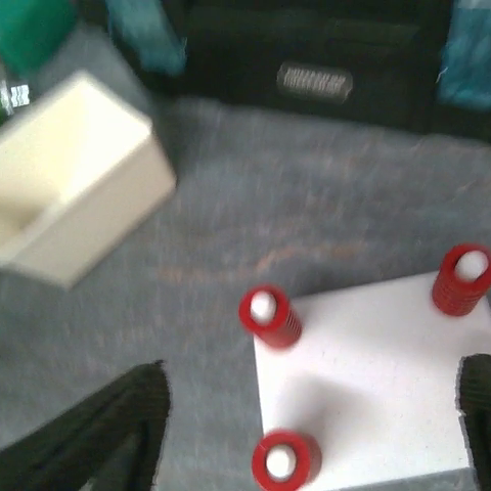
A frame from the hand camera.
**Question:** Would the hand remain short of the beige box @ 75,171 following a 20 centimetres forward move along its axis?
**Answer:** yes

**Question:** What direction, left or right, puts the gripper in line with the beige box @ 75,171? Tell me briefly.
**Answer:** Left, no doubt.

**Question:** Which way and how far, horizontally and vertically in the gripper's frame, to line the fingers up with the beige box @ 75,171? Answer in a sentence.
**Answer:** You'd move 21.4 centimetres to the left and 3.2 centimetres down.

